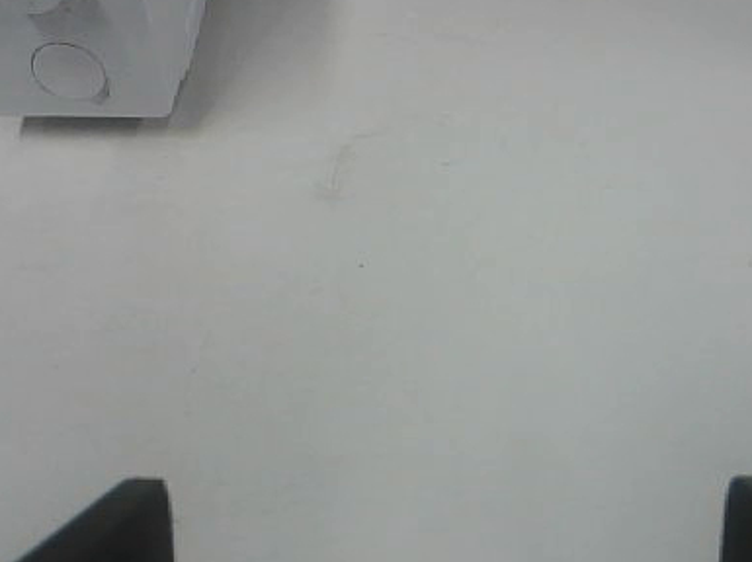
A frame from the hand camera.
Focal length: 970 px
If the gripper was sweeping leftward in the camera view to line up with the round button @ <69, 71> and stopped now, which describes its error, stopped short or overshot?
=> Stopped short
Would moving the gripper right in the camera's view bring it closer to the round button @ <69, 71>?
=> No
